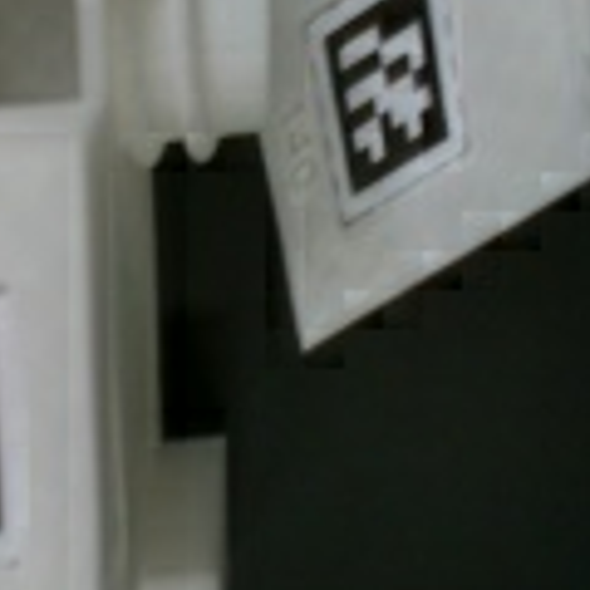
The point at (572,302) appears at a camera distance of 0.178 m.
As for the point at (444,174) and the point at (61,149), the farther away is the point at (444,174).
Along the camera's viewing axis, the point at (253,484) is 0.185 m out.
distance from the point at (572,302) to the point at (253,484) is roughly 0.075 m
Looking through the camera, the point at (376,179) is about 0.166 m away.
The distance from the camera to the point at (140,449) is 0.153 m.
